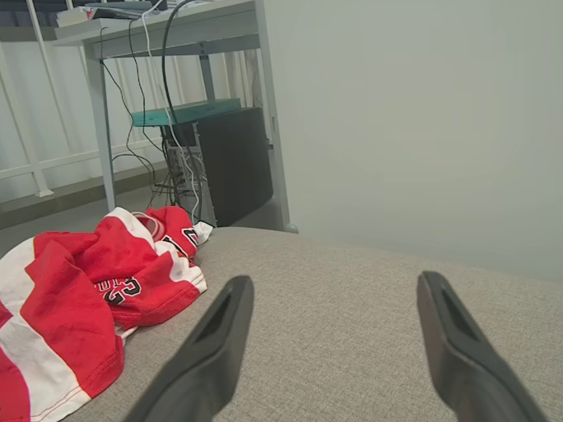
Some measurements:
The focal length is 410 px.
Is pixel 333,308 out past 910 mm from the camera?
no
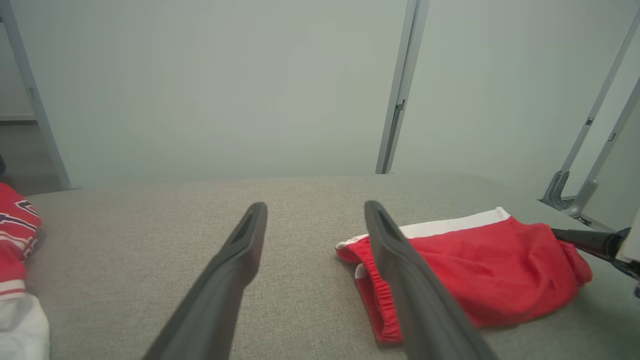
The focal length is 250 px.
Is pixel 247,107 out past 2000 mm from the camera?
no
